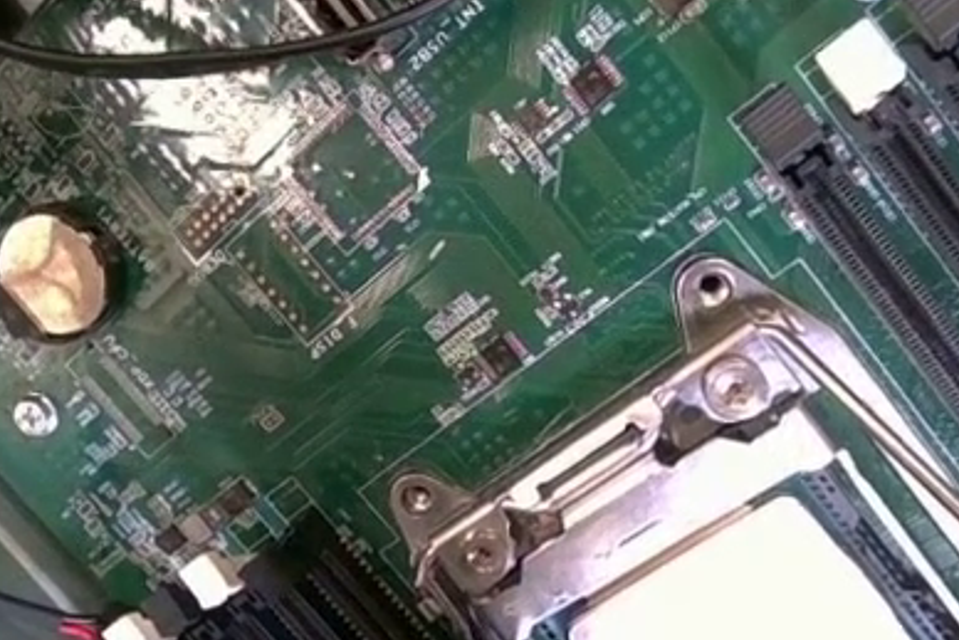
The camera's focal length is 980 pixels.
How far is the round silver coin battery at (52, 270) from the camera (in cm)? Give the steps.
True size ≈ 2.1 cm
Endpoints: (20, 221), (91, 328)
Size in pixels = √((91 - 20)² + (328 - 221)²) = 128 px
Distance = focal length · true size / size in pixels = 980 · 2.1 / 128 = 16.1 cm
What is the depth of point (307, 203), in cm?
15.0
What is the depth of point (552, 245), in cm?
14.3
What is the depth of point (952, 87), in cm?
12.0
